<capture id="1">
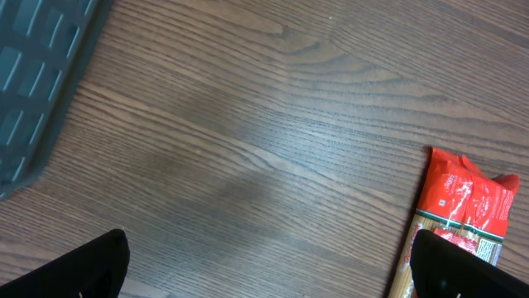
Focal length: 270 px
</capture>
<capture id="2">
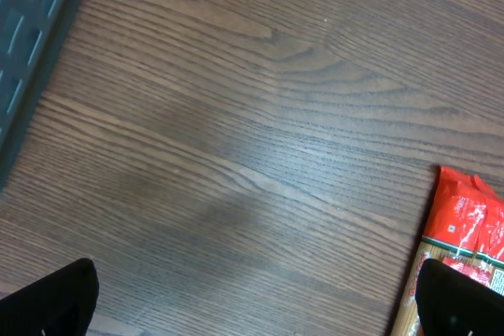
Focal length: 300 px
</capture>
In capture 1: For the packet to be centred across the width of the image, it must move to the left.
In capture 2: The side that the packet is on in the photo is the right.
